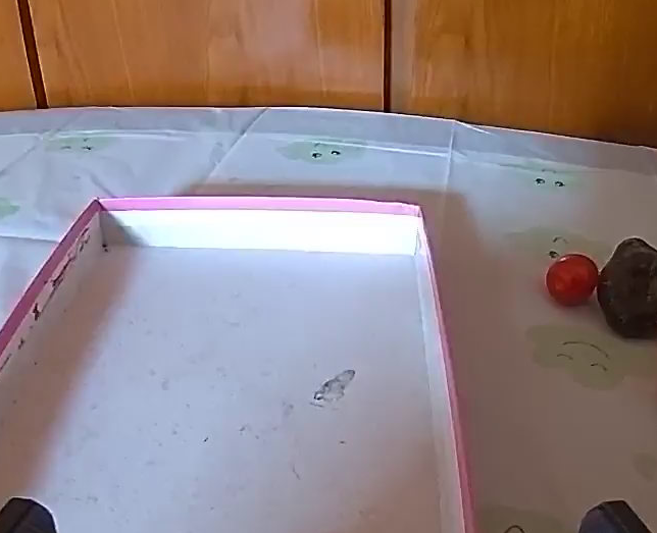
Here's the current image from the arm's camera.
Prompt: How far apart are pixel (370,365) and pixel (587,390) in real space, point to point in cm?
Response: 10.0

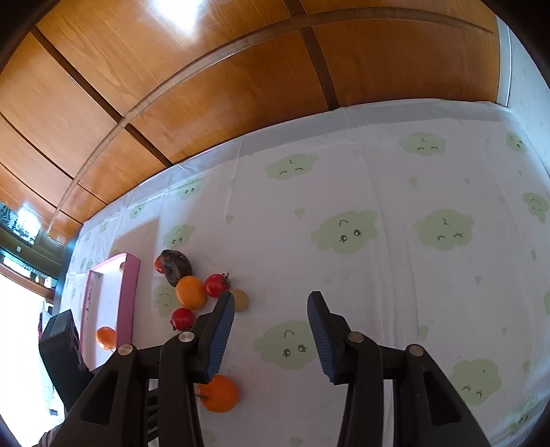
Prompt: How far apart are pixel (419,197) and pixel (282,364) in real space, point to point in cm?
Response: 21.1

